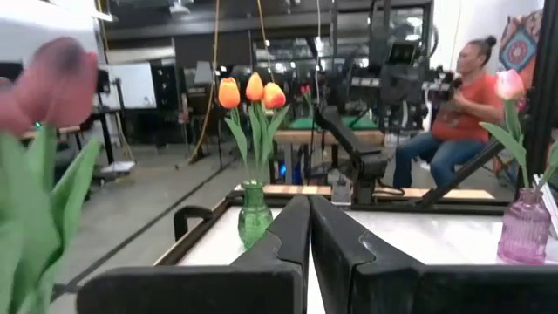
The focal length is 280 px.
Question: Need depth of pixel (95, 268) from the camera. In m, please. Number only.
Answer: 2.00

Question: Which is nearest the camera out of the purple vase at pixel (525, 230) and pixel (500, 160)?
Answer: purple vase at pixel (525, 230)

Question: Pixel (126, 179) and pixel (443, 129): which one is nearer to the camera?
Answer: pixel (443, 129)

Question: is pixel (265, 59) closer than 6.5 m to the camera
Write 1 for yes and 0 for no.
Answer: 1

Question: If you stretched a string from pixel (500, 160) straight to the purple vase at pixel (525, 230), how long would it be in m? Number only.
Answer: 3.40

